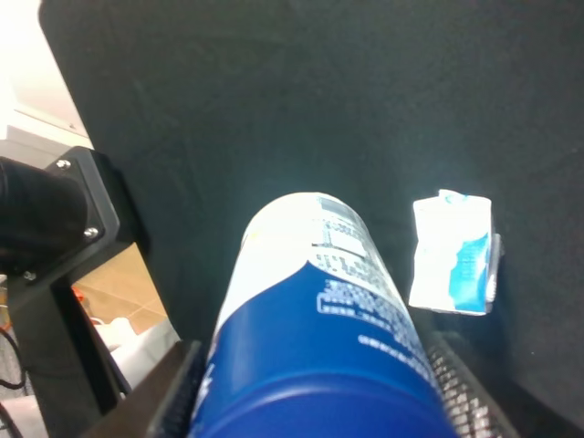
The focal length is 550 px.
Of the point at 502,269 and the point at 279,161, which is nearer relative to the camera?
the point at 502,269

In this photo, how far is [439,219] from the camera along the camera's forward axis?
1.013 feet

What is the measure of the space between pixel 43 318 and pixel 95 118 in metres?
0.192

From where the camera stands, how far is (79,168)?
0.479 m

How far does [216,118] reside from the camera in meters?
0.493

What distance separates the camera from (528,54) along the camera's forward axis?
0.410 meters

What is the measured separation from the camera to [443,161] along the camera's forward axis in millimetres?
421

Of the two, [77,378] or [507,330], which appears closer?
[507,330]

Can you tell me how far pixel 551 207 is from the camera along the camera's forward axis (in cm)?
39.0

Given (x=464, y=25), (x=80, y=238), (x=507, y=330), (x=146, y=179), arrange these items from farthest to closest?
(x=146, y=179)
(x=80, y=238)
(x=464, y=25)
(x=507, y=330)

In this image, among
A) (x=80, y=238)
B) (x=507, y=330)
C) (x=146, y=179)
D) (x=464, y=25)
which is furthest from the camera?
(x=146, y=179)

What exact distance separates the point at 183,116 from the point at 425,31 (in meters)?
0.220

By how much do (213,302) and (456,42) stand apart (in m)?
0.286

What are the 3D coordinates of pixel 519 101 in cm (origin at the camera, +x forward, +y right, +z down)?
(40.8, 16.4, -8.6)

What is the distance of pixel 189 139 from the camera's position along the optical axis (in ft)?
1.638

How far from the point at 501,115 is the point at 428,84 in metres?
0.060

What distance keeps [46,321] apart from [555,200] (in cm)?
41.9

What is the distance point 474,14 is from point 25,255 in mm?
396

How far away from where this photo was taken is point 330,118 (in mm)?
457

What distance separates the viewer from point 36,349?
1.601 ft

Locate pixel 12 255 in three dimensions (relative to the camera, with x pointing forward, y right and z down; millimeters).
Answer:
(437, -219, 28)

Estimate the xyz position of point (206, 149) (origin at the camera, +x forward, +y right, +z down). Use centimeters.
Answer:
(49.2, -7.7, -6.2)

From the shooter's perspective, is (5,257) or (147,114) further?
(147,114)
